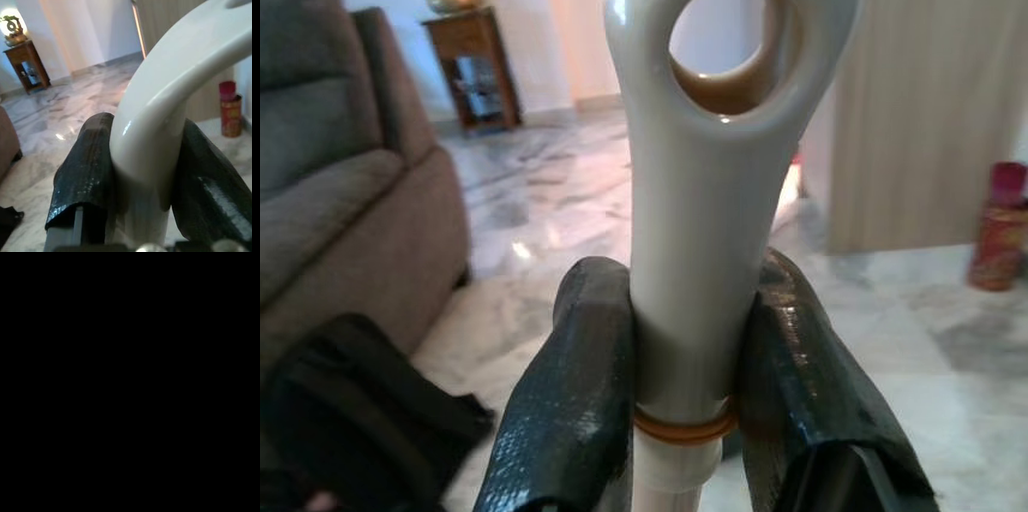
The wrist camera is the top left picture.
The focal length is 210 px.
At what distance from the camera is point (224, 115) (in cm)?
114.4

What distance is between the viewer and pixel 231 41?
0.071 metres

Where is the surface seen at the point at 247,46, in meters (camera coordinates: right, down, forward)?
(0.038, -0.025, 0.070)

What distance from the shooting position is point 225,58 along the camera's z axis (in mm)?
74

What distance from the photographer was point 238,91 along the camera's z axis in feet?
3.937

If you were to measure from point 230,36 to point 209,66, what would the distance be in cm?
1.1

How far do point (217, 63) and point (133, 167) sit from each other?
4.7cm

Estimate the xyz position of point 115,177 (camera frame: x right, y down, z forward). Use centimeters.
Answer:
(-0.3, 1.6, 6.5)

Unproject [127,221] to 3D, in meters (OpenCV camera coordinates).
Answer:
(0.000, 0.033, 0.074)

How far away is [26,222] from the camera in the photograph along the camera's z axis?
1066 millimetres

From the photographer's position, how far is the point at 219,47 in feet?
0.241

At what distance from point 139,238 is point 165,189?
0.025 m

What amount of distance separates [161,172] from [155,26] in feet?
3.730

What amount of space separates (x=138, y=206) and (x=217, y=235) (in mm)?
33

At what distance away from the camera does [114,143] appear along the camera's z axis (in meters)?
0.063

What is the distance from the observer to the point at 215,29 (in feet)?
0.265

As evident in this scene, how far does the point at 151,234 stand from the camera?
0.265 ft

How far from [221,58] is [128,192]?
5.4cm
